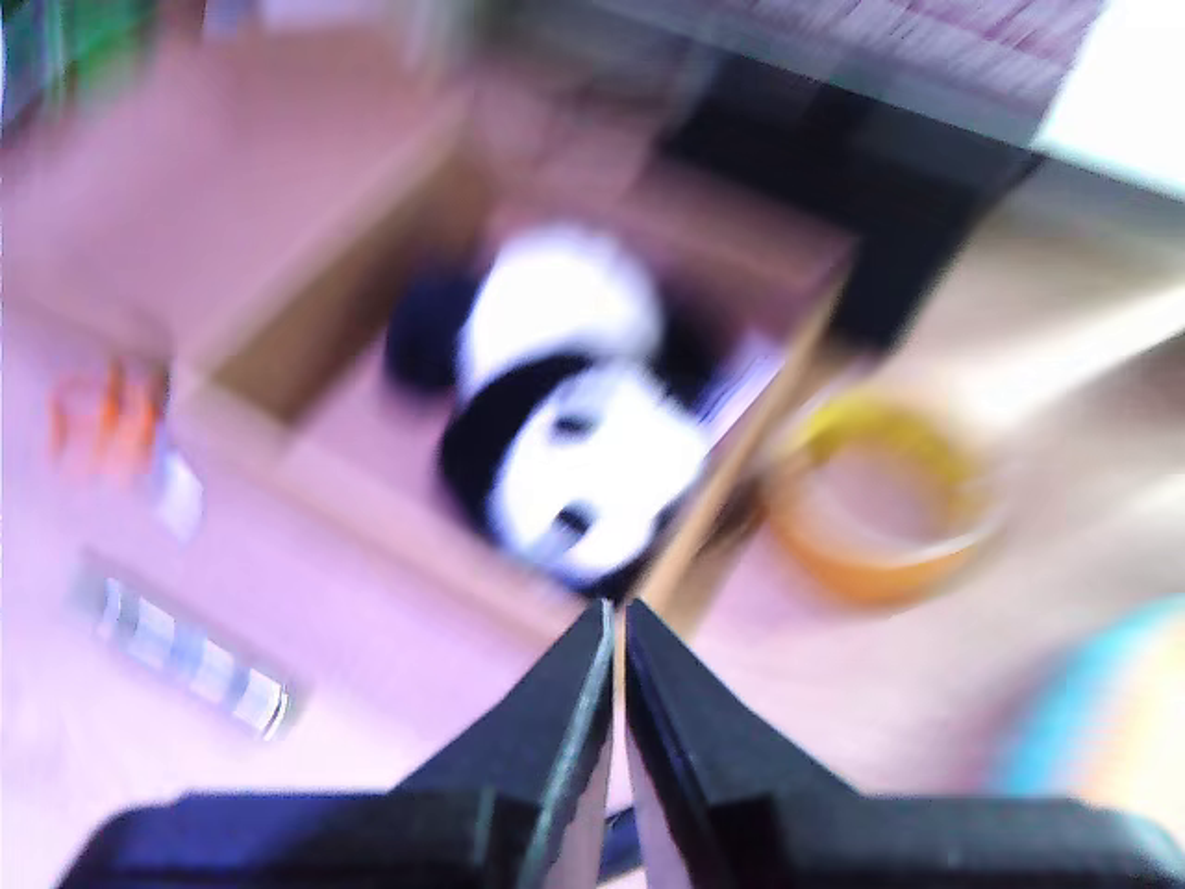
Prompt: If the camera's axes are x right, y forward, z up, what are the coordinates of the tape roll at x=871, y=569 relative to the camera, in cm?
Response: (10.4, 33.0, -4.9)

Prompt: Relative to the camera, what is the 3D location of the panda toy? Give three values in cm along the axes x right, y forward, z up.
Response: (-1.1, 31.1, 0.0)

